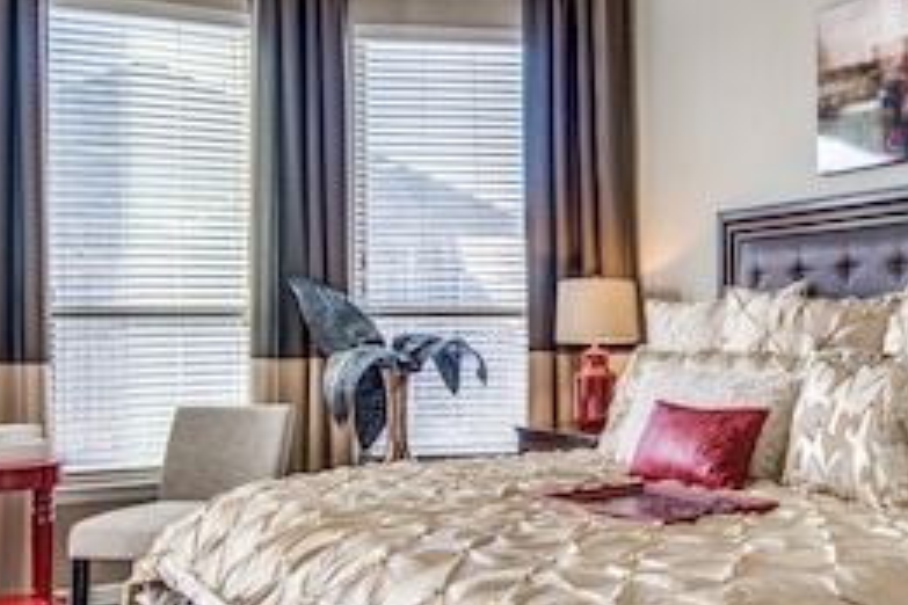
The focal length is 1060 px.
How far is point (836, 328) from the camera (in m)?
3.25
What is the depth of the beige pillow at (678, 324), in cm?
379.7
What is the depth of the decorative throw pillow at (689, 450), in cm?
277.5
